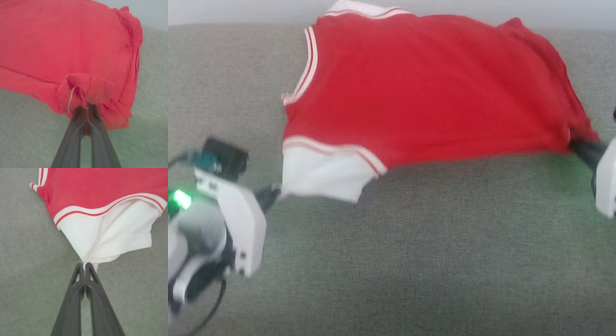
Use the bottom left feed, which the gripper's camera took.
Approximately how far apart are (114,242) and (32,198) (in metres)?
0.177

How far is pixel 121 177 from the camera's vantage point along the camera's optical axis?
0.209 metres

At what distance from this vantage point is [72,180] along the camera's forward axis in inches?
8.06

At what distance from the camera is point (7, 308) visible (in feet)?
0.553

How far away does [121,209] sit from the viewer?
179mm

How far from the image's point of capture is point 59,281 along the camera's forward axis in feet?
0.575

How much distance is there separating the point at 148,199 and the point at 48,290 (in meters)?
0.212

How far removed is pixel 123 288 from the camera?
173 mm

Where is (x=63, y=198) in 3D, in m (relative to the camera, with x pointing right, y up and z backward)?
(-0.035, 0.092, -0.193)

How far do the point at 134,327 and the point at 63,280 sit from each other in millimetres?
125

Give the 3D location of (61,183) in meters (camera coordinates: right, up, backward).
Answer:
(-0.041, 0.125, -0.203)

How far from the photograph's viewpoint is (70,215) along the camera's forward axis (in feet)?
0.589

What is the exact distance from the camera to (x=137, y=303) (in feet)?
0.563

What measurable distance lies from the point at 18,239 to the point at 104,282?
0.522 ft

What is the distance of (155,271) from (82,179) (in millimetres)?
203

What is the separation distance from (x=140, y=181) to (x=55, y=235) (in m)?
0.187

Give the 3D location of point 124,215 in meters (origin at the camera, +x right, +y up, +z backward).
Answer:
(0.060, 0.055, -0.168)

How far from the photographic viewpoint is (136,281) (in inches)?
6.91
